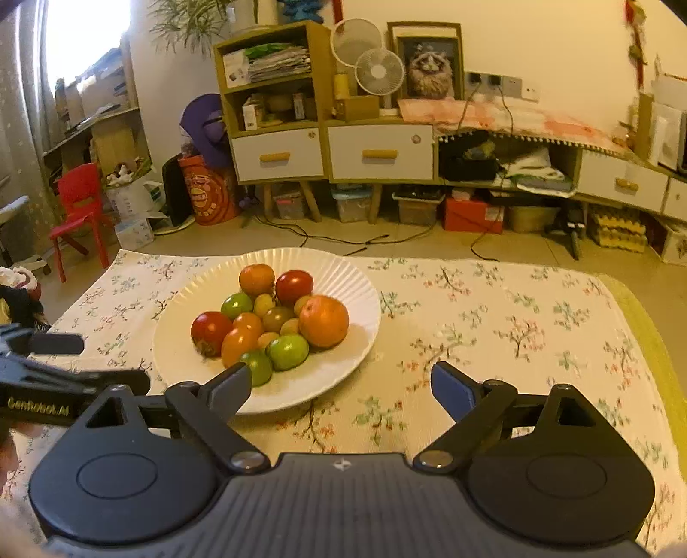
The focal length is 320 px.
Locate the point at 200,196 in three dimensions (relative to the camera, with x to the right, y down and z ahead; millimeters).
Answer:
(-644, -440, 1323)

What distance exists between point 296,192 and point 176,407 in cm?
125.0

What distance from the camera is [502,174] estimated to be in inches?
37.52

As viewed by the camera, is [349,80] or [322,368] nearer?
[322,368]

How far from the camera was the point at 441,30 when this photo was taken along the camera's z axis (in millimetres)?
874

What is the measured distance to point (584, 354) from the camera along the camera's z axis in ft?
0.767

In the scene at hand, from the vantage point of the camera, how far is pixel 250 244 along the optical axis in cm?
120.3

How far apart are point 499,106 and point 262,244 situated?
1022 millimetres

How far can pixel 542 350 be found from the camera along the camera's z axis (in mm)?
249

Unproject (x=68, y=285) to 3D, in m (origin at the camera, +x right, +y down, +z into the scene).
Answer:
(-1.347, -0.035, 1.152)

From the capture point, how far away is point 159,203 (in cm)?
146.5

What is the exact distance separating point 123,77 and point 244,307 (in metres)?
1.970

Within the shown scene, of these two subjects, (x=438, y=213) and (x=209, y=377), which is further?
(x=438, y=213)

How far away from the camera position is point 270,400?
0.210 m

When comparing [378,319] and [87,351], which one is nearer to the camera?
[378,319]

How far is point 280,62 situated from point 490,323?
3.512ft

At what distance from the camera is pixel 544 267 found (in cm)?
34.4

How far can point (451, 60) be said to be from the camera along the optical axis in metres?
0.945

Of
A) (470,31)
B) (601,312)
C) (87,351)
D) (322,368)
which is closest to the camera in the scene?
(322,368)

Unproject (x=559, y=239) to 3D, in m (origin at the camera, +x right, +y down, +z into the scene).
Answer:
(0.842, -0.203, 1.017)

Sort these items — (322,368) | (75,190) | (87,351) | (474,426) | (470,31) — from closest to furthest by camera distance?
1. (474,426)
2. (322,368)
3. (87,351)
4. (470,31)
5. (75,190)

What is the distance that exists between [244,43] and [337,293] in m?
1.139

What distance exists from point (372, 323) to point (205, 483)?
0.219m
